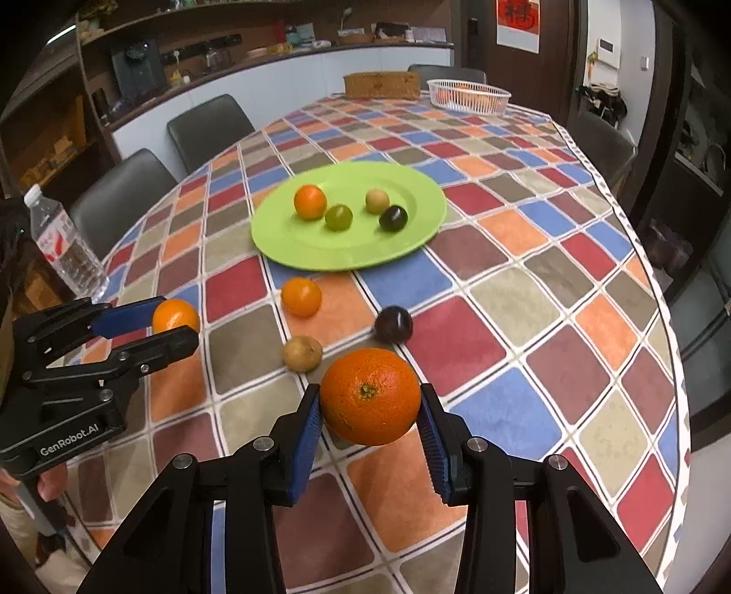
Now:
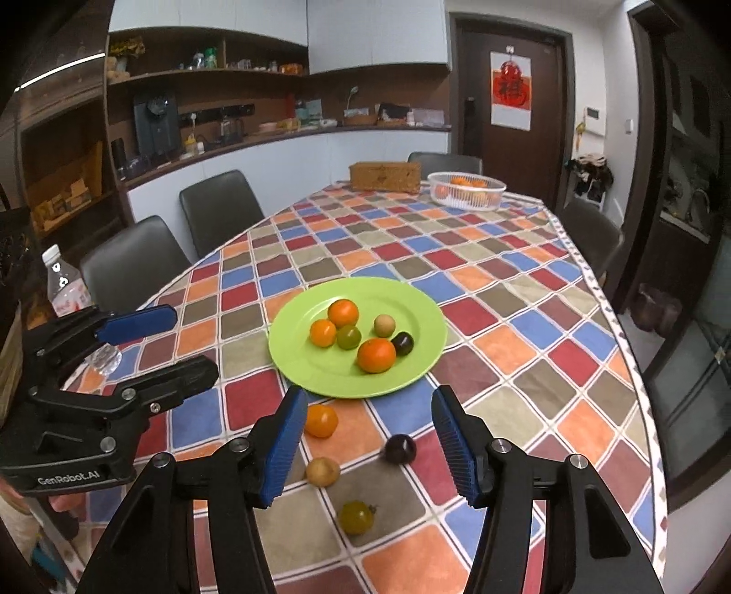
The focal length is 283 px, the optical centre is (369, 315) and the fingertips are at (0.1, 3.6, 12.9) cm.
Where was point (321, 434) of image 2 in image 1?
[303, 312]
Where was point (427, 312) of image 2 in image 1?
[425, 190]
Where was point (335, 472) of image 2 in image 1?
[316, 352]
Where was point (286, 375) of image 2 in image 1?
[269, 256]
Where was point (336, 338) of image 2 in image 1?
[323, 216]
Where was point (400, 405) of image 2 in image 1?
[394, 279]
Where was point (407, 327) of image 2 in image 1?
[401, 202]
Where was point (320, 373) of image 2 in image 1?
[305, 249]
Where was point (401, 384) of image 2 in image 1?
[394, 255]
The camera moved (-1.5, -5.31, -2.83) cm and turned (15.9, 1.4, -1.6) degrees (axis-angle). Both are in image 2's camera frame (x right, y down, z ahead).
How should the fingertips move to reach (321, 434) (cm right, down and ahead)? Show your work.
In image 1: (303, 312)
Lens distortion: too large to triangulate
Depth ≈ 23.8 cm
Right of the camera ≈ -4.4 cm
Down from the camera ≈ 10.8 cm
From the fingertips = (right, down, depth) - fingertips = (-4.4, 10.8, 23.8) - (0.1, 3.6, 12.9) = (-4.5, 7.2, 10.9) cm
Between the fingers? no
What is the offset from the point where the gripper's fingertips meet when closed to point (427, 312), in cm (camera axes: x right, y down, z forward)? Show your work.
In image 1: (425, 190)
Lens distortion: too large to triangulate
Depth ≈ 36.4 cm
Right of the camera ≈ 7.6 cm
Down from the camera ≈ -0.3 cm
From the fingertips = (right, down, depth) - fingertips = (7.6, -0.3, 36.4) - (0.1, 3.6, 12.9) = (7.5, -3.9, 23.5) cm
Between the fingers? no
